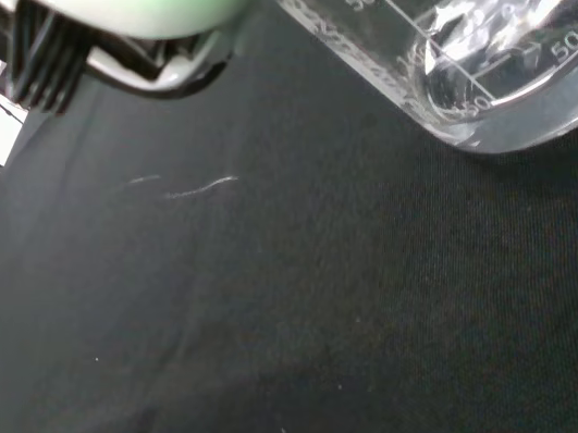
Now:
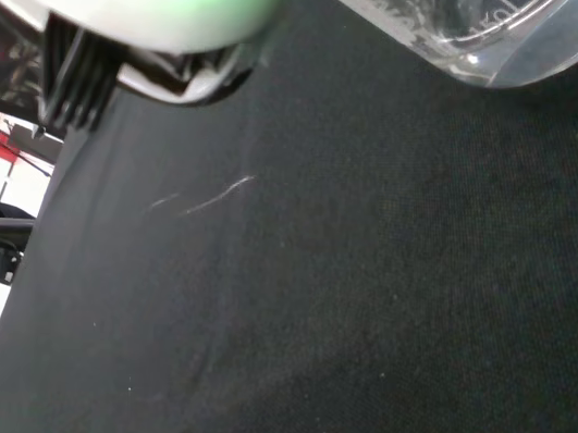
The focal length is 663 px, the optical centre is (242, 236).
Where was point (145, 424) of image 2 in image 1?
[111, 395]
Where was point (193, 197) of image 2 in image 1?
[174, 184]
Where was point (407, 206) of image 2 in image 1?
[377, 239]
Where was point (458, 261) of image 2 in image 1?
[415, 299]
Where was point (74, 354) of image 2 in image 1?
[40, 315]
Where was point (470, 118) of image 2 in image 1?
[441, 171]
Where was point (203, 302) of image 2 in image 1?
[177, 290]
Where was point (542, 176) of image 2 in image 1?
[494, 239]
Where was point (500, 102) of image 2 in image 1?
[468, 163]
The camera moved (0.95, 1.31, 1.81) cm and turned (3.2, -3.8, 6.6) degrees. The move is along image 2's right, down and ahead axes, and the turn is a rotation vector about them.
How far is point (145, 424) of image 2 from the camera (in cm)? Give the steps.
In image 1: (111, 395)
Lens distortion: small
Without the rotation = (111, 395) rotated by (-3.2, 3.8, -6.6) degrees = (176, 445)
Parallax in x = 176 - 145 = 31 px
Pixels from centre = 176 - 242 = -66 px
Depth = (focal length * move right - pixels from centre * move ahead) / parallax = (663 * 0.95 - (-66) * 1.81) / 31 = (629.85 - (-119.46)) / 31 = 749.31 / 31 = 24.2 cm
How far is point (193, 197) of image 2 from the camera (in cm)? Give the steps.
In image 1: (174, 184)
Lens distortion: small
Without the rotation = (174, 184) rotated by (-3.2, 3.8, -6.6) degrees = (215, 227)
Parallax in y = 227 - 197 = 30 px
Pixels from centre = 227 - 236 = -9 px
Depth = (focal length * move down - pixels from centre * move ahead) / parallax = (663 * 1.31 - (-9) * 1.81) / 30 = (868.53 - (-16.29)) / 30 = 884.82 / 30 = 29.5 cm
